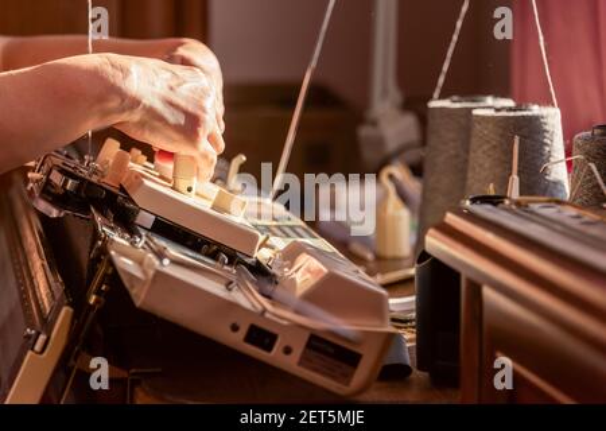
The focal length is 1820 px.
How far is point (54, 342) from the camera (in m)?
1.360
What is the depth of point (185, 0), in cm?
277.5
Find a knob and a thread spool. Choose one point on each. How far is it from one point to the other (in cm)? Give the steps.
Knob: pixel (185, 174), depth ≈ 162.9 cm
Thread spool: pixel (447, 155), depth ≈ 199.2 cm
Difference across the image ≈ 26.5 cm
Depth difference = 199.2 − 162.9 = 36.3 cm
Straight-line distance = √(difference across the image² + depth difference²) = √(26.5² + 36.3²) = 44.9 cm
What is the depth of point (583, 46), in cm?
183.5
